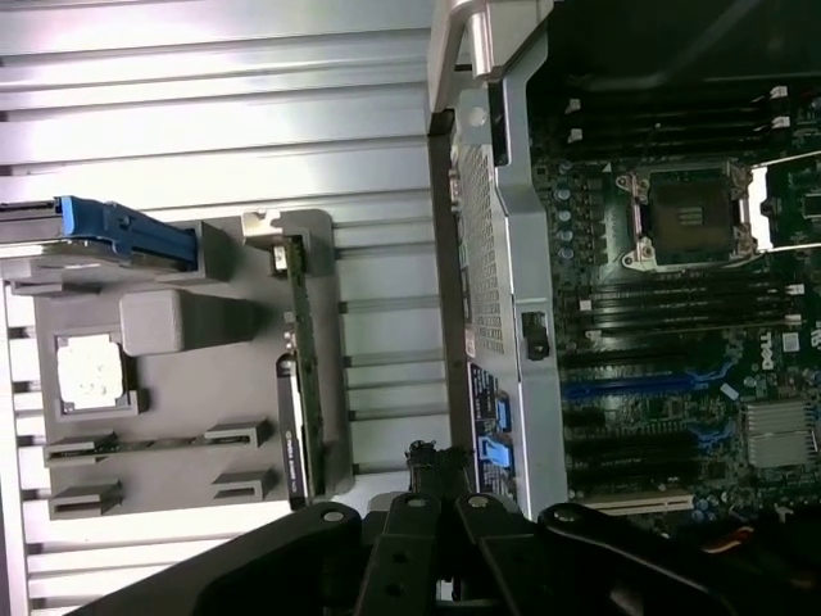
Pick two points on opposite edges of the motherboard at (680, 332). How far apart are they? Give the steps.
Actual span ≈ 30.6 cm
Edge pixels: (674, 90), (686, 524)
Span in pixels = √((686 - 674)² + (524 - 90)²) = 434 px
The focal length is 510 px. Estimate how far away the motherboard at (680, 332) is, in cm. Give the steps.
Depth = focal length × actual span / span in pixels = 510 × 30.6 / 434 = 36.0 cm
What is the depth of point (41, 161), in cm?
36.9
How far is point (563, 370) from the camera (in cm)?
35.3
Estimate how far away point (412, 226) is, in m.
0.370
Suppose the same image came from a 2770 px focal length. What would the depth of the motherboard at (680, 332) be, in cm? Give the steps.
Depth = focal length × actual span / span in pixels = 2770 × 30.6 / 434 = 195.3 cm
